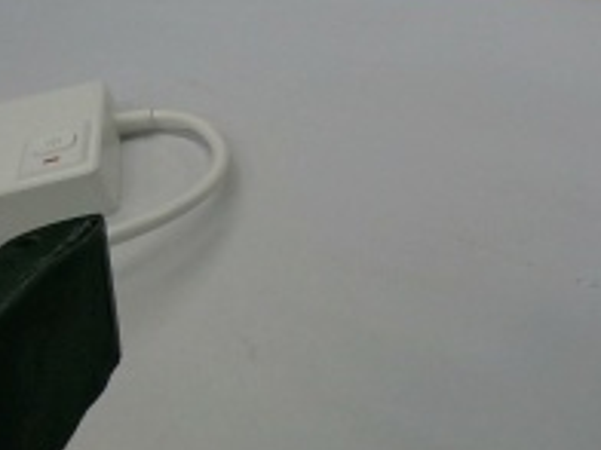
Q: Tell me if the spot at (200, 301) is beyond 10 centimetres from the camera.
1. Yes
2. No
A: 1
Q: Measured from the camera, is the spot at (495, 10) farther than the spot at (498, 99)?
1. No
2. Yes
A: 2
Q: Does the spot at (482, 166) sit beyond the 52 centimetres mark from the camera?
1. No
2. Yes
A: 1
